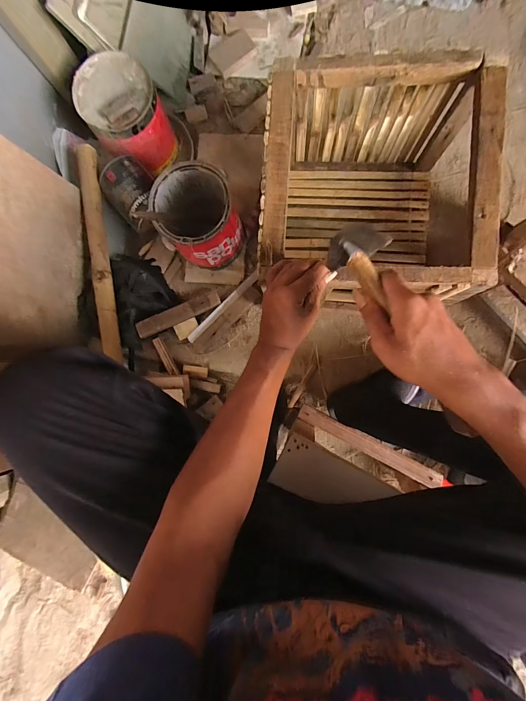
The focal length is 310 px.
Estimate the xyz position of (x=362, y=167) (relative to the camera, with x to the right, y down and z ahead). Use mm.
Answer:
(211, -387, 648)

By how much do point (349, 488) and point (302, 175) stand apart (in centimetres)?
61.7

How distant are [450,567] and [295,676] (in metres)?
0.229

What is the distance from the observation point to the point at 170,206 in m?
0.608

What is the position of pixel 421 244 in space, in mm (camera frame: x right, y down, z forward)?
(326, -219, 630)

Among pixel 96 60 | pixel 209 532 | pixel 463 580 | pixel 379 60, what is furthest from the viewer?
pixel 96 60

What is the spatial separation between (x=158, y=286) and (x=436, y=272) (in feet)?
1.756

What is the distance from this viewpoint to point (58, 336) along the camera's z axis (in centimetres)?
63.6

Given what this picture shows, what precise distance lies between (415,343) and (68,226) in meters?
0.685

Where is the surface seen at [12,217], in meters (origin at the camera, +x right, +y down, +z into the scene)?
(-0.430, -0.229, 0.527)

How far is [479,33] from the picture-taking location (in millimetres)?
682

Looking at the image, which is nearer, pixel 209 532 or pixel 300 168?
pixel 209 532

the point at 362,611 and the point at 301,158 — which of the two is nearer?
the point at 362,611

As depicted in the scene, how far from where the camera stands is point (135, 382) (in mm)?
332

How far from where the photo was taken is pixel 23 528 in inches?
29.02

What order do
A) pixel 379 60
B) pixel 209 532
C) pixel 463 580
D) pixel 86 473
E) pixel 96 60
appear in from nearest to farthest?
pixel 209 532 → pixel 86 473 → pixel 463 580 → pixel 379 60 → pixel 96 60

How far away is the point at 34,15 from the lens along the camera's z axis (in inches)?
21.63

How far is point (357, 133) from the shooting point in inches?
22.27

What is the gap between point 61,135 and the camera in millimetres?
681

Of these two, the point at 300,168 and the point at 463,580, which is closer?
the point at 463,580

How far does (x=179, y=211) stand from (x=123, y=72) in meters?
0.270

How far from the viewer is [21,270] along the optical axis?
555mm

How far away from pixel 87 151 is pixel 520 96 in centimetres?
92.3
